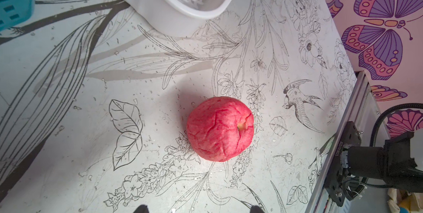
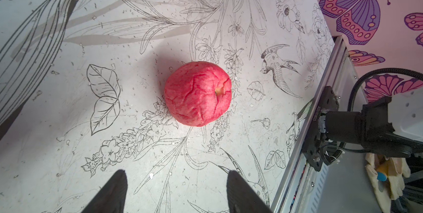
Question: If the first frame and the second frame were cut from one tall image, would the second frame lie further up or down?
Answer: Down.

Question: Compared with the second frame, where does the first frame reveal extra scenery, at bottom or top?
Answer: Top.

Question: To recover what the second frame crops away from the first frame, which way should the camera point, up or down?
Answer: Up.

